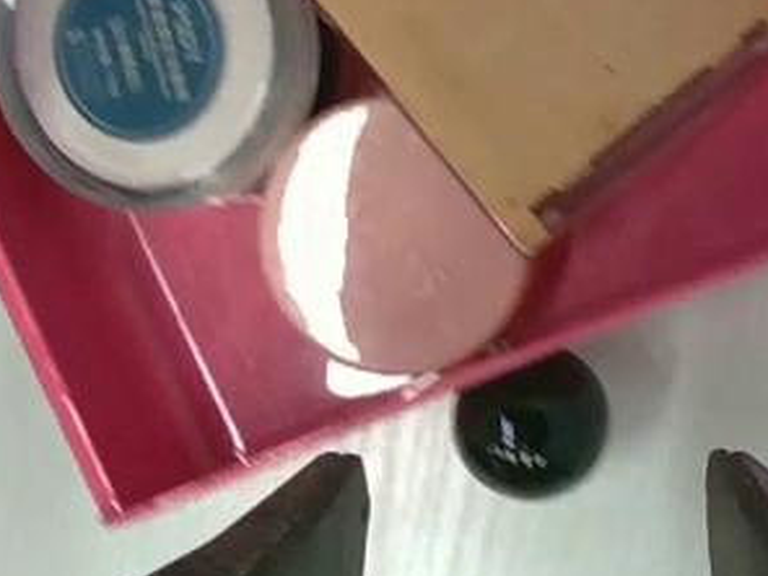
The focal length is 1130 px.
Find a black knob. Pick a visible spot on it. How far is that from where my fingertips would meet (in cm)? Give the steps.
Where the fingertips would meet: pixel (529, 473), depth ≈ 15.0 cm
Black knob: pixel (535, 413), depth ≈ 20.5 cm
Ahead = object depth − fingertip depth = 20.5 − 15.0 = 5.5 cm
Right of the fingertips ≈ 0.0 cm
Down from the fingertips ≈ -0.4 cm
Straight-line distance = √(ahead² + right² + down²) = √(5.5² + 0.0² + (-0.4)²) = 5.5 cm
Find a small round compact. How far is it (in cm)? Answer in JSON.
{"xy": [154, 19], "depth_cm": 21.1}
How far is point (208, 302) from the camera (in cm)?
24.5
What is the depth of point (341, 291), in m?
0.218
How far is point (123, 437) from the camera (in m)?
0.230
